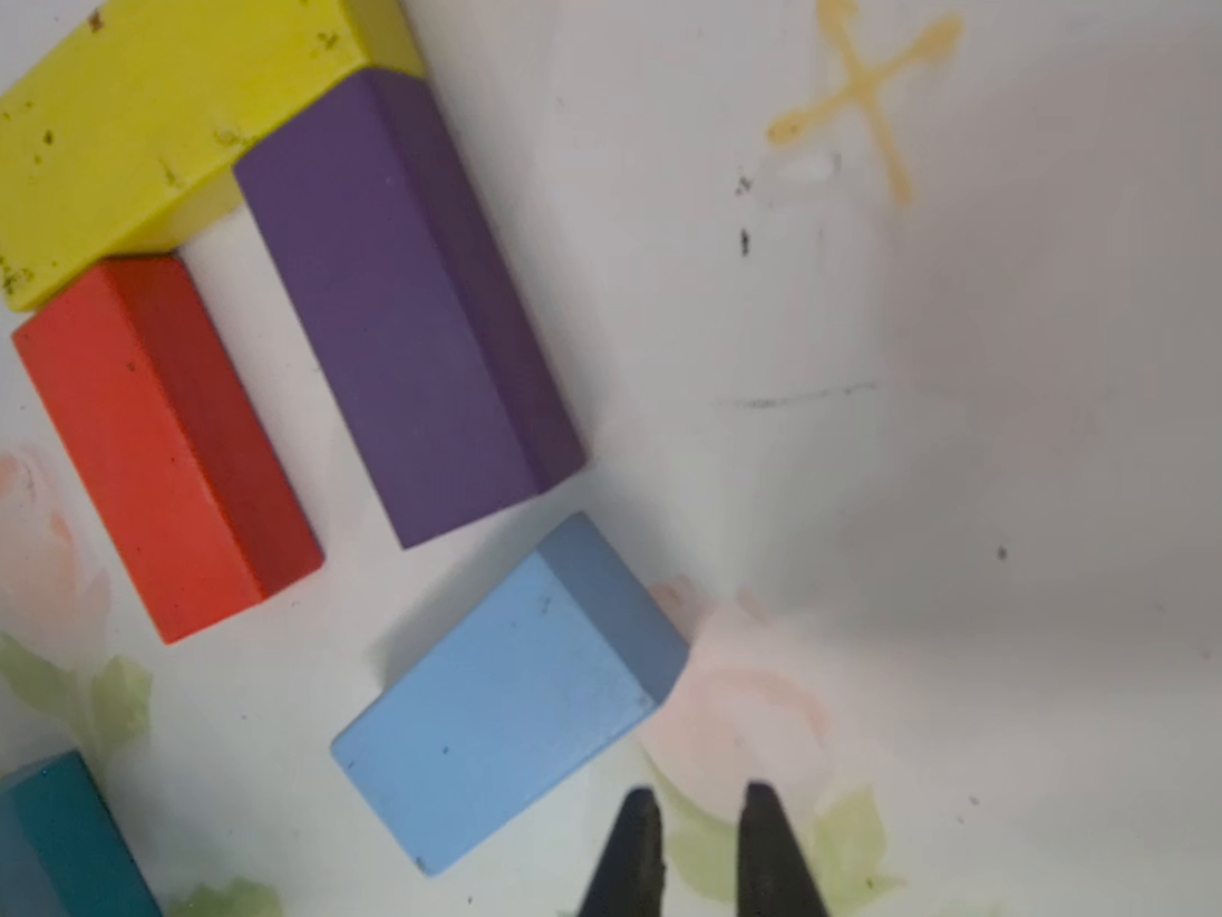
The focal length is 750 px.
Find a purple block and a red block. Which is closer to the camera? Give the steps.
Purple block: pixel (399, 311), depth ≈ 10.7 cm
Red block: pixel (156, 440), depth ≈ 12.8 cm
Comparison: 10.7 < 12.8
Answer: purple block
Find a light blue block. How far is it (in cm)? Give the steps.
Position in the image: (503, 694)
Endpoints: (451, 630), (570, 774)
Size in the image = √((570 - 451)² + (774 - 630)²) = 187 px
True size ≈ 2.7 cm
Distance from the camera = focal length · true size / size in the image = 750 · 2.7 / 187 = 10.8 cm
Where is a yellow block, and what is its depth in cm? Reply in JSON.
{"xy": [167, 80], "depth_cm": 11.2}
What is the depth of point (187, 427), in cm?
12.7
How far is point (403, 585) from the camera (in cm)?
13.7
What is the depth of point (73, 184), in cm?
12.2
